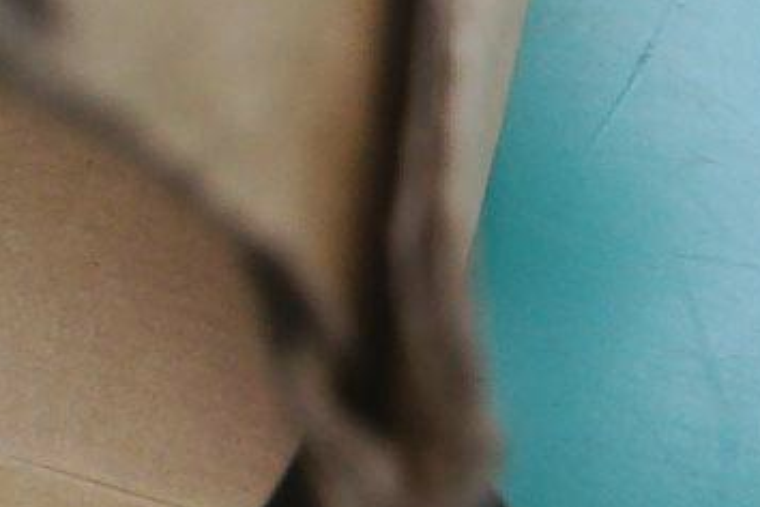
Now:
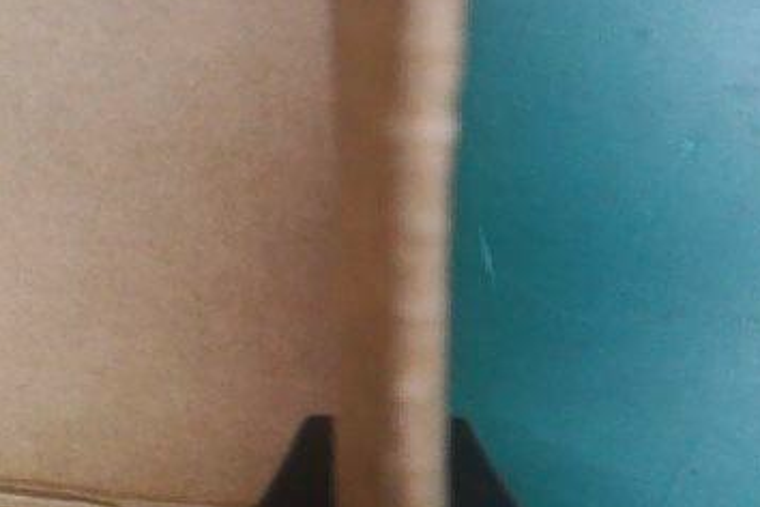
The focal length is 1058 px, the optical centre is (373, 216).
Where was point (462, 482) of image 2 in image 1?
on the gripper
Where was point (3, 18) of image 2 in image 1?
out of view
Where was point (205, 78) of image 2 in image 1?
out of view
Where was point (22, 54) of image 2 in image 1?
out of view
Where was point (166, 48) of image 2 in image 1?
out of view
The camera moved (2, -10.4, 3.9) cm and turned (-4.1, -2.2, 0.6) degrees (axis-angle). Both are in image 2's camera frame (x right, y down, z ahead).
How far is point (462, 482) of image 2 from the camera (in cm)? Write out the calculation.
Same point in image 1: it moves with the camera, so can't triangulate
Depth: about 10.2 cm
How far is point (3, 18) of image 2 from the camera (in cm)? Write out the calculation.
Same point in image 1: out of view, so can't triangulate
Depth: about 17.1 cm
